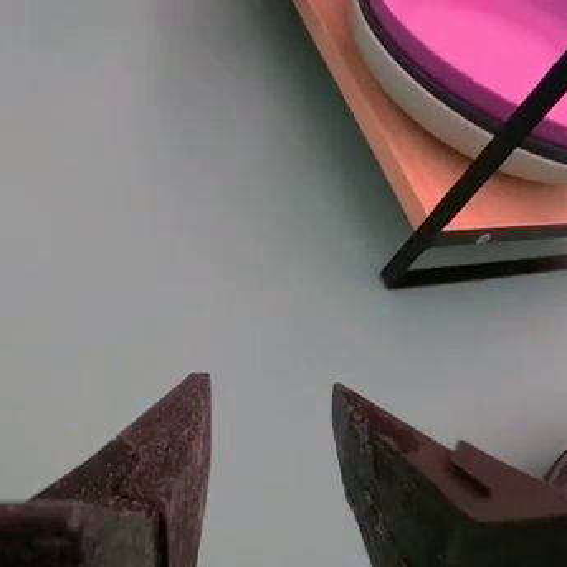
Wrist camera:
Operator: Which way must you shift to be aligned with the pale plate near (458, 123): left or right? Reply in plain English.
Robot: That's right.
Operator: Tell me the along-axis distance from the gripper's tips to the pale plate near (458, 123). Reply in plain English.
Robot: Still 7 inches.
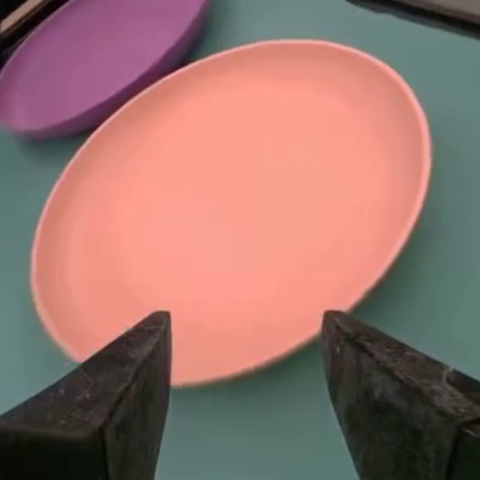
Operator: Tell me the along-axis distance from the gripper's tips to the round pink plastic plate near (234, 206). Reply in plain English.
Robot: Still 5 inches.
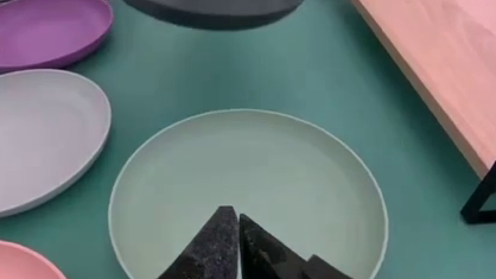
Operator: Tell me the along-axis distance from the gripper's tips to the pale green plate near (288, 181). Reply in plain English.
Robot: Still 7 inches.
